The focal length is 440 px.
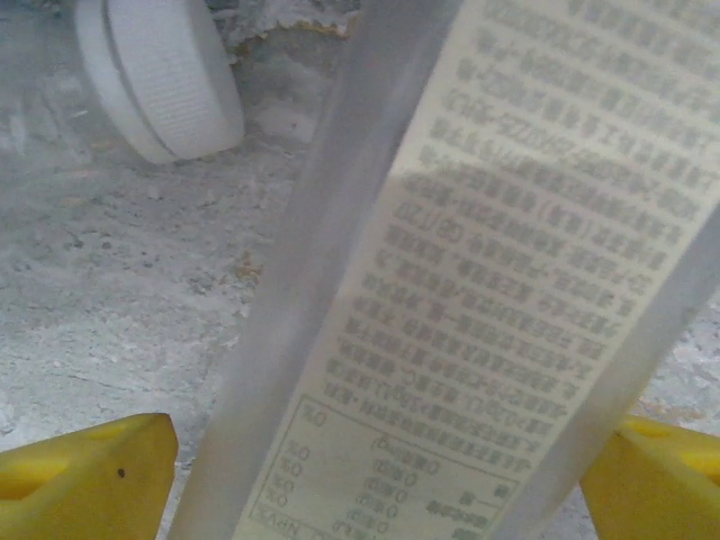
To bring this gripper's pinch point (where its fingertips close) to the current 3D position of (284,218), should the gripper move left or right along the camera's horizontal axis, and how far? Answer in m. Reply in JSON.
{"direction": "left", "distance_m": 0.022}

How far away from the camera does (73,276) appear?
12.2 cm

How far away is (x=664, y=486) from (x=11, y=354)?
165 millimetres

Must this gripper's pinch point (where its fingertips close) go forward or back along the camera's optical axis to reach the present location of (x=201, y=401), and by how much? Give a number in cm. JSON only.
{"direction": "forward", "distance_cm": 3.5}

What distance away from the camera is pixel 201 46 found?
0.244ft

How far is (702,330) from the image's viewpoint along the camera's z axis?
106 millimetres

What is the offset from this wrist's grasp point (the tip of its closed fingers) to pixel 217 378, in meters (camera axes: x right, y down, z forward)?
(-0.043, -0.004, 0.032)

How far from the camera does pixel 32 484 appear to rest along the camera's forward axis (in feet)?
0.235

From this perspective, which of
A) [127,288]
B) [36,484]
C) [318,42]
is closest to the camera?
[36,484]

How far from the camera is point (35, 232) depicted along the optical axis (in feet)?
0.391

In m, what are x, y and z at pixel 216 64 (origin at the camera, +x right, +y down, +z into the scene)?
(-0.027, -0.037, 0.079)

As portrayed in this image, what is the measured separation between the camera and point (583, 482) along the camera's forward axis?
8.9cm

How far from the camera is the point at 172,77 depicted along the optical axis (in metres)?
0.073

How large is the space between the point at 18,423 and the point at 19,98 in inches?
3.90

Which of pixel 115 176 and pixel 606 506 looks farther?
pixel 115 176

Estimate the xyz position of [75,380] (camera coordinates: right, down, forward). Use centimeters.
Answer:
(-8.7, 3.3, 13.1)

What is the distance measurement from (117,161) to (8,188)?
3.3cm

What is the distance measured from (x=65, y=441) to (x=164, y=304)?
0.161 feet

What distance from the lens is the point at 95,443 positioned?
76mm

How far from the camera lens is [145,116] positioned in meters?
0.076

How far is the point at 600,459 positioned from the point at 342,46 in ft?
0.328

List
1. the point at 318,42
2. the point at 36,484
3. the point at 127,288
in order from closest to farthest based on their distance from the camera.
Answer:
the point at 36,484
the point at 318,42
the point at 127,288

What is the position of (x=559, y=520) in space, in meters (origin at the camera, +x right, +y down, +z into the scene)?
(0.056, 0.072, 0.126)

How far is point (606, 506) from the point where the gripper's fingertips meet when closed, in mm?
46

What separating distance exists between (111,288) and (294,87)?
0.074 m

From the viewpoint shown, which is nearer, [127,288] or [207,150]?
[207,150]

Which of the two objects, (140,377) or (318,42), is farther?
(140,377)
